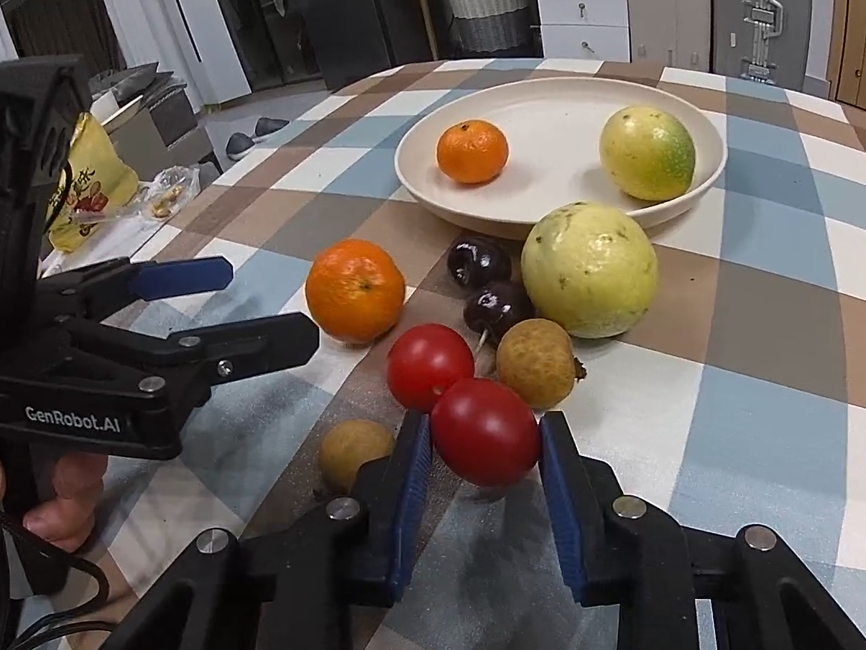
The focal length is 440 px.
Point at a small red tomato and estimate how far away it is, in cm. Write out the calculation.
Position in the image: (427, 359)
Edge pixels: (391, 392), (461, 336)
Size in pixels = √((461 - 391)² + (392 - 336)²) = 90 px
True size ≈ 3.0 cm
Depth = focal length × true size / size in pixels = 440 × 3.0 / 90 = 14.7 cm
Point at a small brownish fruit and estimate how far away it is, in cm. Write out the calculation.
Position in the image: (540, 365)
Edge pixels: (506, 332), (572, 390)
Size in pixels = √((572 - 506)² + (390 - 332)²) = 88 px
True size ≈ 2.8 cm
Depth = focal length × true size / size in pixels = 440 × 2.8 / 88 = 14.0 cm
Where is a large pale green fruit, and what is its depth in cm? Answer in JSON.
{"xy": [588, 261], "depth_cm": 13.4}
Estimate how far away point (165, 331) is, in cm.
22.2
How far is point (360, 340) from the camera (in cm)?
17.6
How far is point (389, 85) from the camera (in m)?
0.454
